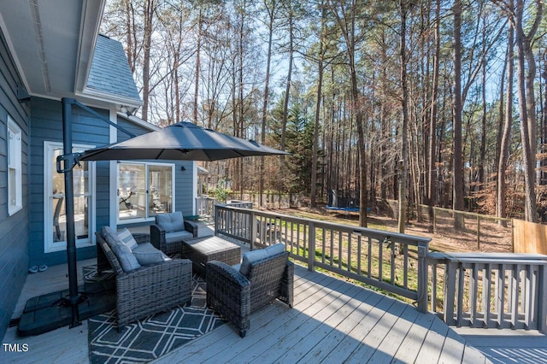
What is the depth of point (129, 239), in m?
3.414
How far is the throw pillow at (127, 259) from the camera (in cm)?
245.9
